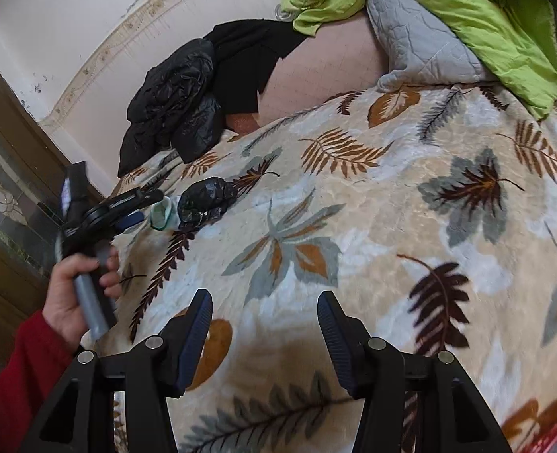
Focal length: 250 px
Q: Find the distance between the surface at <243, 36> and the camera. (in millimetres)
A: 561 mm or so.
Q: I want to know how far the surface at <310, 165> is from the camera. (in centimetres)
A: Somewhere near 37.4 cm.
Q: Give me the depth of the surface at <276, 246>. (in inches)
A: The surface at <276, 246> sits about 11.7 in away.
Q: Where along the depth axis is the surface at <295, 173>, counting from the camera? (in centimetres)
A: Depth: 37.8 cm.
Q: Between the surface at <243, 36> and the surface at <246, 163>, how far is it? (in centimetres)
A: Looks like 45.0 cm.
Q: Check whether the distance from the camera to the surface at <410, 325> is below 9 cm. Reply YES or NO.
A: NO
